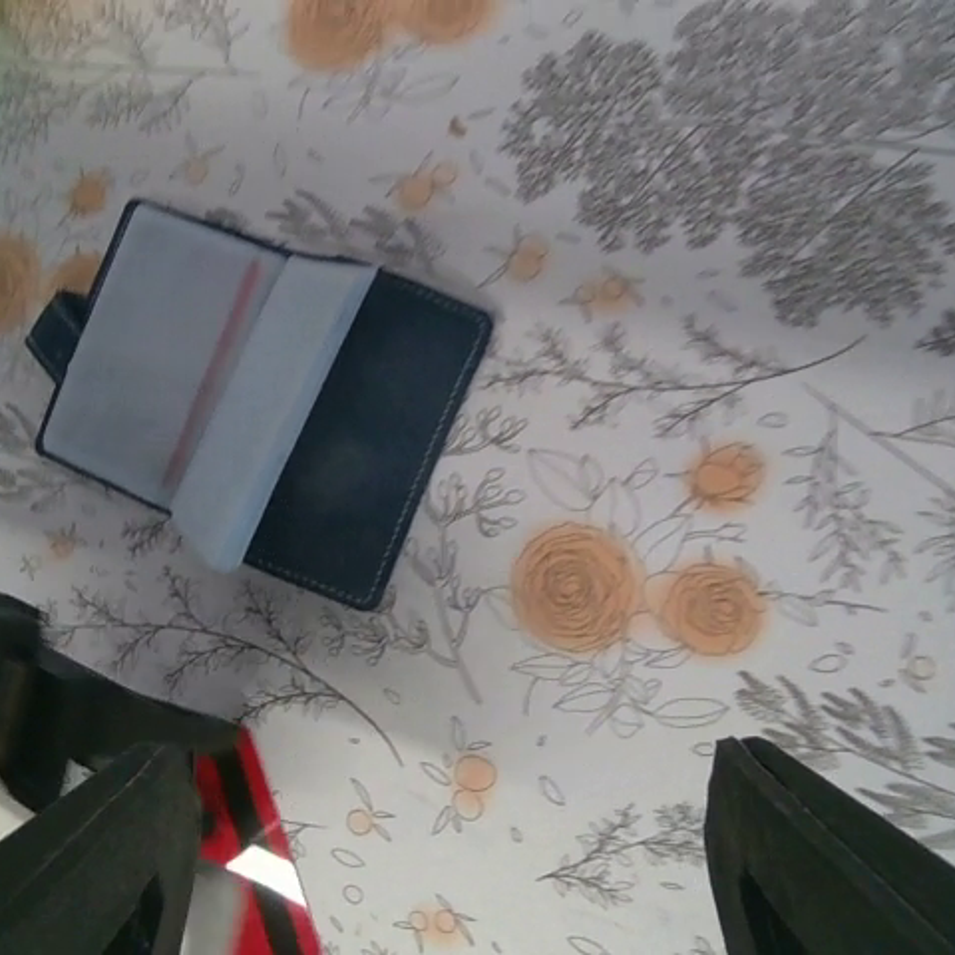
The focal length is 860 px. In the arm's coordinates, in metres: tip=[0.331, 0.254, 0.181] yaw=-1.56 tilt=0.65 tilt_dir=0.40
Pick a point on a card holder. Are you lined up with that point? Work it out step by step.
Card holder: pixel (392, 438)
Spot straight below the gripper: (626, 677)
Gap right in the picture ≈ -0.072 m
Gap up in the picture ≈ 0.076 m
Picture right, in the arm's axes = (cos(yaw), sin(yaw)) = (cos(-1.56), sin(-1.56)) = (0.011, -1.000)
Picture up, in the arm's axes = (-sin(yaw), cos(yaw)) = (1.000, 0.011)
Move = gap right · picture right + gap up · picture up = -0.072 · (0.011, -1.000) + 0.076 · (1.000, 0.011) = (0.075, 0.073) m
Goal = tip + move = (0.331, 0.254) + (0.075, 0.073) = (0.406, 0.327) m
Distance to move = √(0.075² + 0.073²) = 0.105 m
Lined up (within 0.02 m)? 0.105 ≥ 0.02, so no
